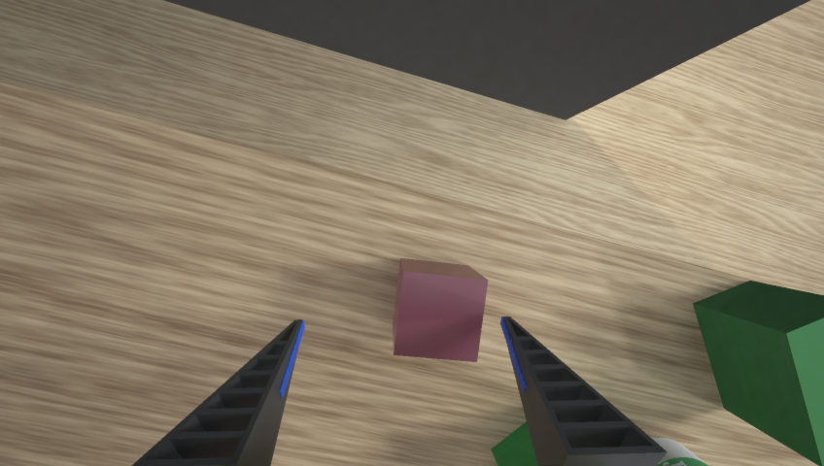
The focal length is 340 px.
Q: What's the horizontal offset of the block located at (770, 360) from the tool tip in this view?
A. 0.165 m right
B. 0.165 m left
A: A.
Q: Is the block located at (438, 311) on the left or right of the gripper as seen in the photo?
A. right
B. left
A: A.
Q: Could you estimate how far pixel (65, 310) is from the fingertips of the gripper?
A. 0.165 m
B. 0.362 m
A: A.
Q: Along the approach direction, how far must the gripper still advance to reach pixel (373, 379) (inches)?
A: 0.5 in
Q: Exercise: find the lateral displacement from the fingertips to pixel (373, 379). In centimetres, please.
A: 1.6 cm left
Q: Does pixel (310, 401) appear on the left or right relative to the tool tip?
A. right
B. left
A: B.
